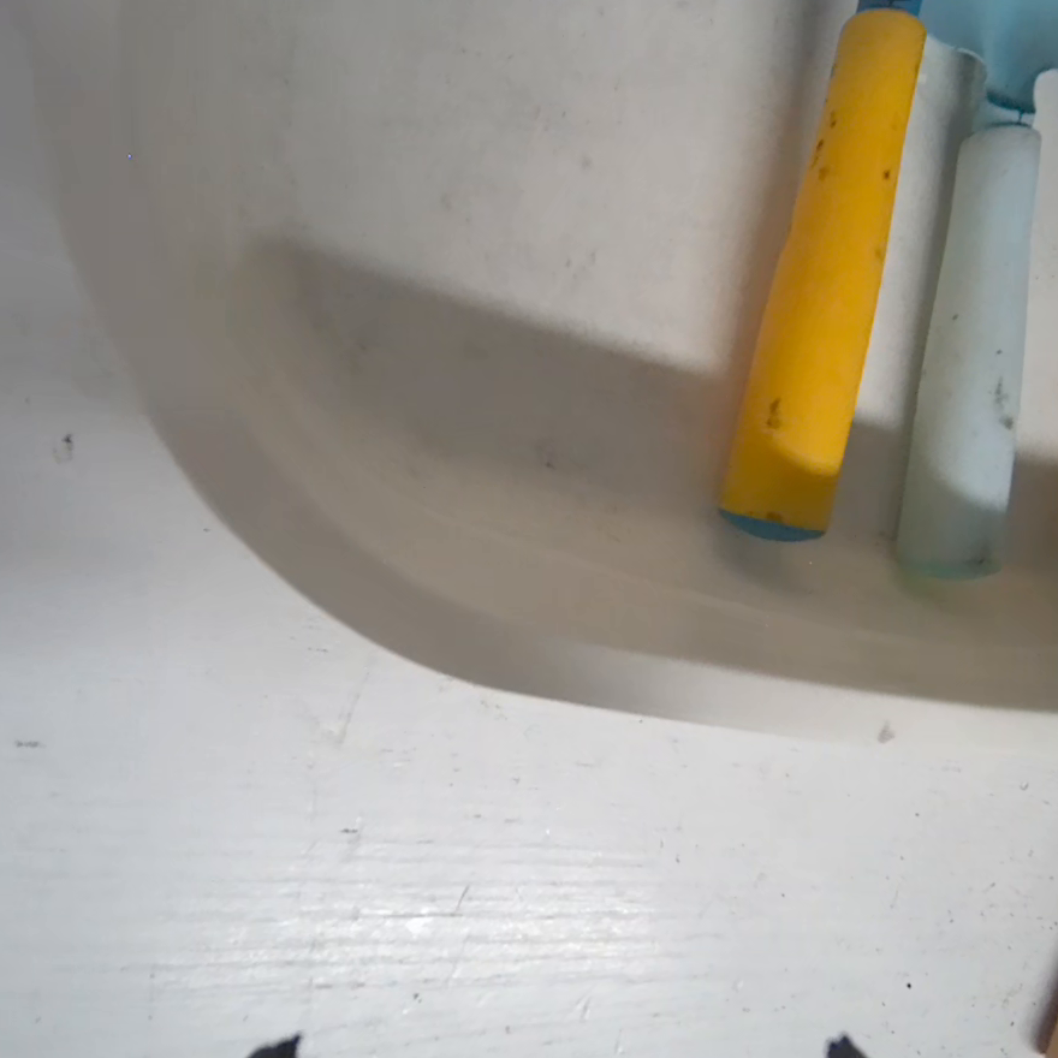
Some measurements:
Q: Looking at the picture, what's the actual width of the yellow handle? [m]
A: about 0.023 m
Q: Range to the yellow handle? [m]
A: about 0.176 m
